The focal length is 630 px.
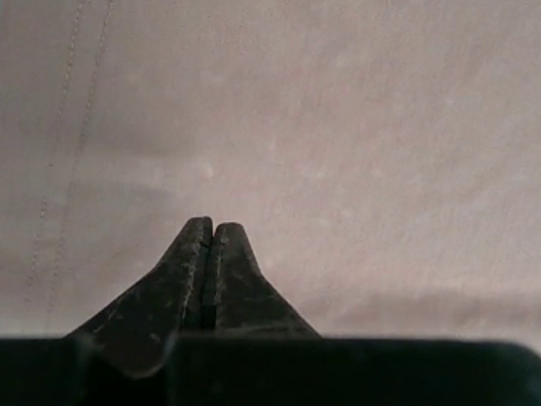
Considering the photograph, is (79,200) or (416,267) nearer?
(79,200)

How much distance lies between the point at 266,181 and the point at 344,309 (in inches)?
2.29

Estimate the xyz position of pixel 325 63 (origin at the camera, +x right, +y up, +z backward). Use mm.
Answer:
(14, 36, -161)

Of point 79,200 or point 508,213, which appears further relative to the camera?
point 508,213

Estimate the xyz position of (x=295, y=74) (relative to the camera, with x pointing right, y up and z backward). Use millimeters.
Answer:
(6, 33, -162)

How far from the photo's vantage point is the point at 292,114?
0.552ft

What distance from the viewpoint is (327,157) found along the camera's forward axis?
17.7 centimetres

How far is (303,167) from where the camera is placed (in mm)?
178

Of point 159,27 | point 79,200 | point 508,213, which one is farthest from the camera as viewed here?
point 508,213

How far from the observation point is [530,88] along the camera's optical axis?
0.174m

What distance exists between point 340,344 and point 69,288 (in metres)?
0.170

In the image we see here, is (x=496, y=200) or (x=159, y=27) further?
(x=496, y=200)

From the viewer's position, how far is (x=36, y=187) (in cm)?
17.0

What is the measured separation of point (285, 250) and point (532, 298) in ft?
0.297

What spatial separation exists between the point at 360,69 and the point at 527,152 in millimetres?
59

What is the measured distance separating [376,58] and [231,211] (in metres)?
0.060

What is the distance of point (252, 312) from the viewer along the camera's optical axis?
0.091 m

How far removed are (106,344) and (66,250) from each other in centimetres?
11.3

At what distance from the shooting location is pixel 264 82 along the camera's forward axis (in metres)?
0.162

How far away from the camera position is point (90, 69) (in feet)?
0.503

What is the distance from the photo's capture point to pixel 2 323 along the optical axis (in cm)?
19.6

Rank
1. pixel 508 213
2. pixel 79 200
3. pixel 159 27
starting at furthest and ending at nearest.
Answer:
pixel 508 213 → pixel 79 200 → pixel 159 27

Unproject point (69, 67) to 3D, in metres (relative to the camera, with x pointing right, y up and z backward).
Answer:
(-0.050, 0.034, -0.153)
